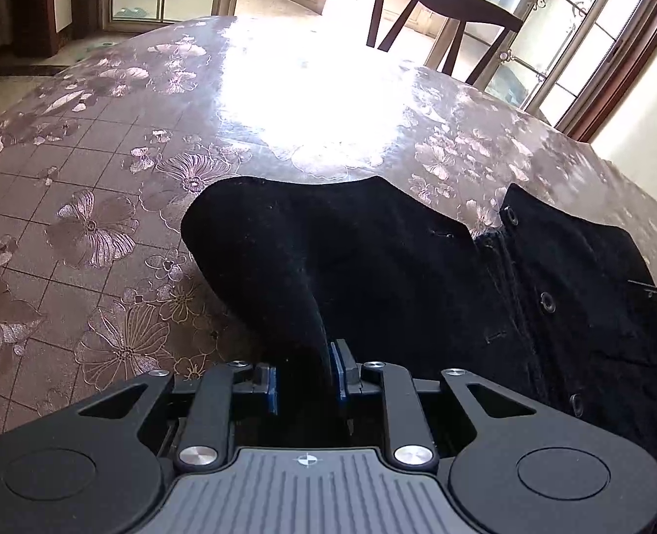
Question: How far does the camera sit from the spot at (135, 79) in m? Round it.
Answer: 0.25 m.

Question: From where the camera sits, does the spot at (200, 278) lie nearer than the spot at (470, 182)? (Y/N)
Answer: Y.

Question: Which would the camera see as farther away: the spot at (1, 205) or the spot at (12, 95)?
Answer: The spot at (12, 95).

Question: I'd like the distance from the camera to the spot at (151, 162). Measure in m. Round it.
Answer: 0.20 m.

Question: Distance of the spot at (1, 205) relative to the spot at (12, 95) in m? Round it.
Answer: 1.95 m.

